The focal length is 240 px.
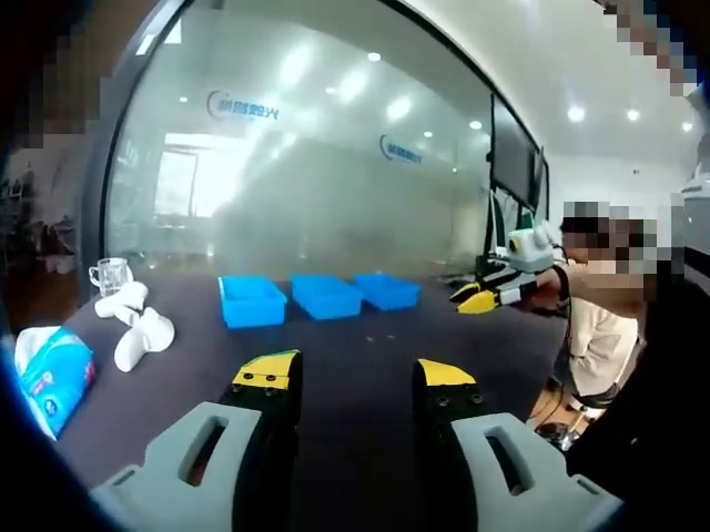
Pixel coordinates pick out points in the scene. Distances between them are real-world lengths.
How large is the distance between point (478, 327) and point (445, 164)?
0.899 meters

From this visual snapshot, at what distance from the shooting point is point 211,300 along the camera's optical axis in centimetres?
45.6

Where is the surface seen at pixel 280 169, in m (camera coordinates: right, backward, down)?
(-0.248, -0.651, -0.275)

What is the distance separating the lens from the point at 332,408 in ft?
0.709

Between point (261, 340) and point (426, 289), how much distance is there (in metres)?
0.640

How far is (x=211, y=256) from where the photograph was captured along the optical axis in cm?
58.0

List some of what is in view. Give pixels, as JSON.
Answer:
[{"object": "glass cup", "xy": [110, 274]}, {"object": "blue tissue pack", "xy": [57, 371]}]

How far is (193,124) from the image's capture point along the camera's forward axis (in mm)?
460

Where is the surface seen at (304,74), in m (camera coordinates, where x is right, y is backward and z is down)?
(-0.195, -0.607, -0.636)

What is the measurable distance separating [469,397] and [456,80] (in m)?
1.638

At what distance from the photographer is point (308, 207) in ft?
2.408

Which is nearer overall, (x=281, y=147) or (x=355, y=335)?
(x=355, y=335)

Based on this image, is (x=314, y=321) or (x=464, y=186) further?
(x=464, y=186)

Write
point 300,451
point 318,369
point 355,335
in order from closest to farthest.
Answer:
point 300,451
point 318,369
point 355,335

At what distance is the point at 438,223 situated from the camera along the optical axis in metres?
1.122

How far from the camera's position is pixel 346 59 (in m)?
0.673

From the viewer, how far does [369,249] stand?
0.906m

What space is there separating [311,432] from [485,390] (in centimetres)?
23.3
